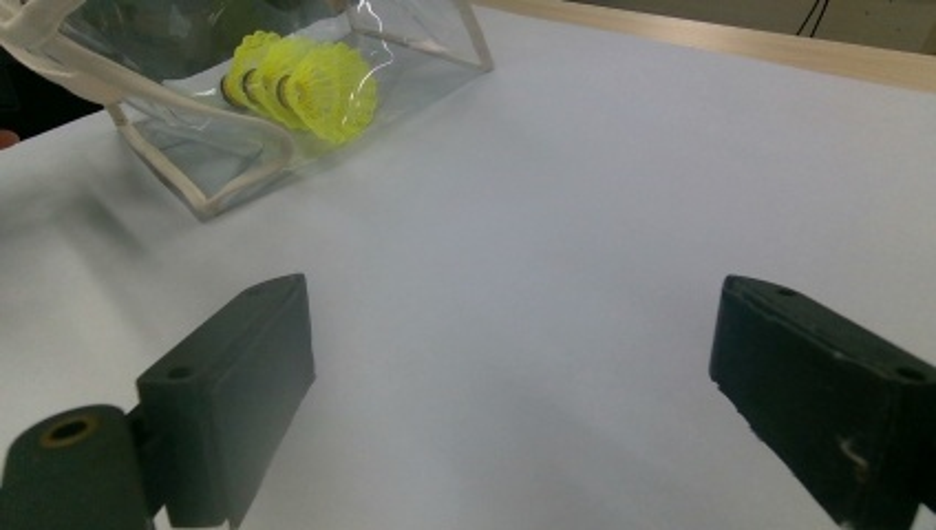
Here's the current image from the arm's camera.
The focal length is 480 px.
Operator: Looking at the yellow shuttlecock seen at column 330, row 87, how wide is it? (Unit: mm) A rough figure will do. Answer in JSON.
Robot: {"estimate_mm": 59}
